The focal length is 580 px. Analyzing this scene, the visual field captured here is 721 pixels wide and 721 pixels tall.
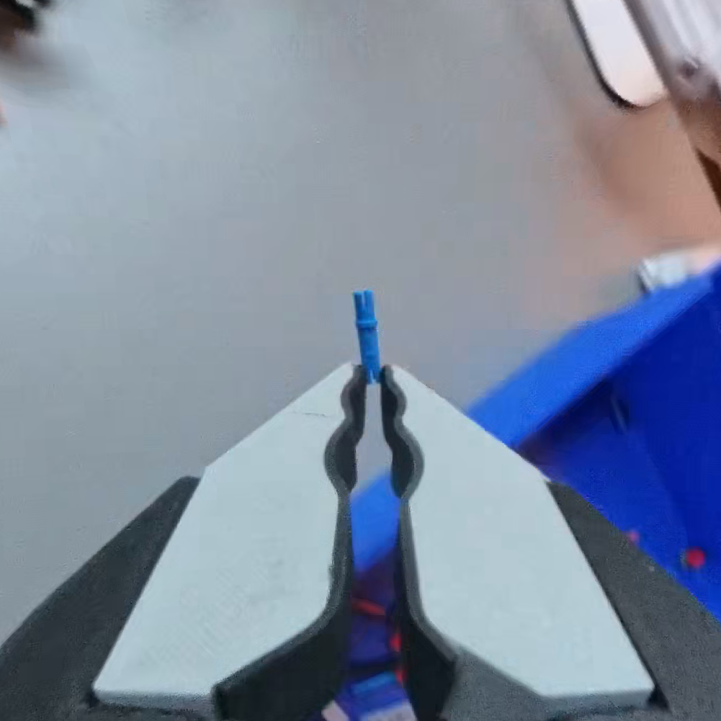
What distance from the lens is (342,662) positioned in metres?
0.075

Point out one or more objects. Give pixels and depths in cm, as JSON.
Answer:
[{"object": "small blue pin", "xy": [366, 334], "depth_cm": 14.8}]

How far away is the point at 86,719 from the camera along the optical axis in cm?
5.8

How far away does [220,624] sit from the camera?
0.224 feet

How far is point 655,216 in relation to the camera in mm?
393

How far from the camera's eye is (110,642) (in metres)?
0.066

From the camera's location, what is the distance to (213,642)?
0.217 feet
